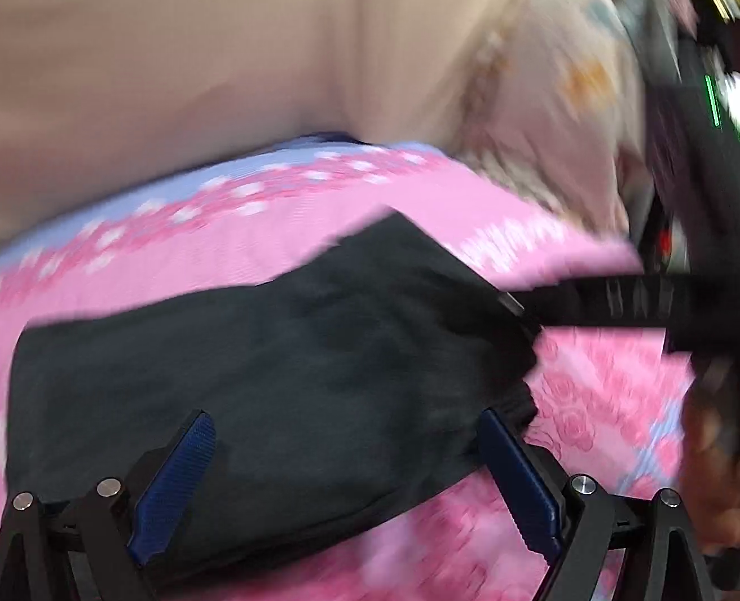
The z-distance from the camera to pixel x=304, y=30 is 0.41 metres.
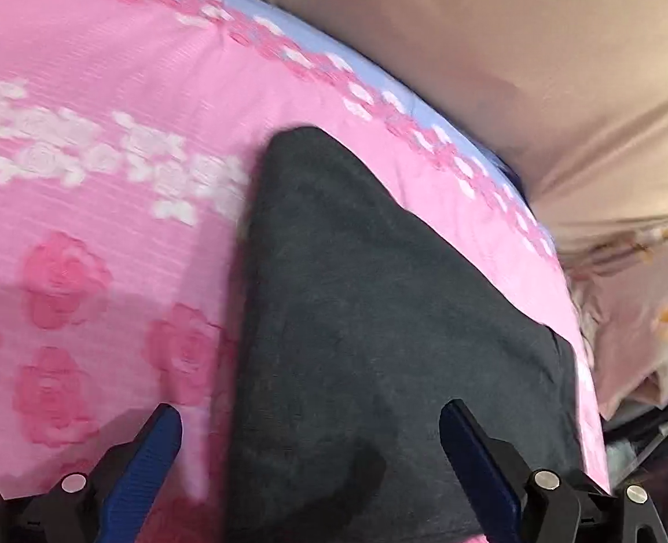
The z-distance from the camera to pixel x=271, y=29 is 0.34 metres.
